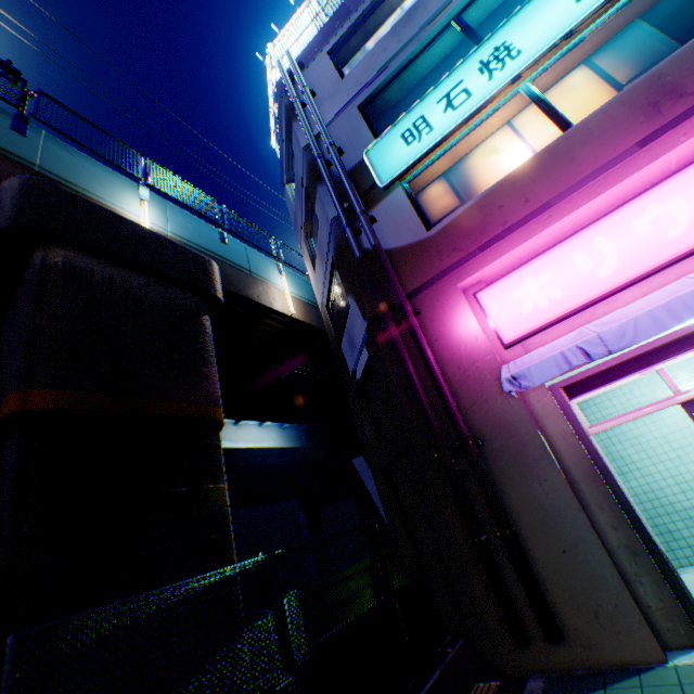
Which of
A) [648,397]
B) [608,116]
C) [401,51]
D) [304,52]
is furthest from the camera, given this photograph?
[304,52]

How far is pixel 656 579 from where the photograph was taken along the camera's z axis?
4.17 meters

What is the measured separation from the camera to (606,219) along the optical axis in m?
5.16

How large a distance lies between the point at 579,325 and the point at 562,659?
447 cm

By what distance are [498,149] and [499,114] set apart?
636 millimetres

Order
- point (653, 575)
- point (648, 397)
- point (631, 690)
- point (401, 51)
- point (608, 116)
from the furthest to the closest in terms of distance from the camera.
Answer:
point (401, 51) > point (648, 397) > point (608, 116) > point (653, 575) > point (631, 690)

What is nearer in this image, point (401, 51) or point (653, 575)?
point (653, 575)

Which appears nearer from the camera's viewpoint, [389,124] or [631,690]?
[631,690]

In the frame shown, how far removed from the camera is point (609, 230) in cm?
510

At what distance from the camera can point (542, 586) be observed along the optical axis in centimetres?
456

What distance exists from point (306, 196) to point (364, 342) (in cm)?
572

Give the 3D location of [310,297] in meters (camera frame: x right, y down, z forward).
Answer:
(-1.49, -2.03, 14.25)

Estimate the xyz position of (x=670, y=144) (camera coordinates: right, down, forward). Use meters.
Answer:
(4.51, -2.82, 4.84)

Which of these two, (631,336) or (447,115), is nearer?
(631,336)

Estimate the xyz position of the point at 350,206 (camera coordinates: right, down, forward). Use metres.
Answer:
(0.09, -3.34, 8.24)

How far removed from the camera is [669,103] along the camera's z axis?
496cm

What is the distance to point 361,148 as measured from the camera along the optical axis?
8.48 metres

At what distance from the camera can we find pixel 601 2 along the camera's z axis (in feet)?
18.8

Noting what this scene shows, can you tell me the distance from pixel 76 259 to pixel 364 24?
10.1m

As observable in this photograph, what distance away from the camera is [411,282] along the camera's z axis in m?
6.79

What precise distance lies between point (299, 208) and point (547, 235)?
837 cm

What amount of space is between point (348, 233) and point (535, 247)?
3.66 m

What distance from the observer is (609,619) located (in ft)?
13.5
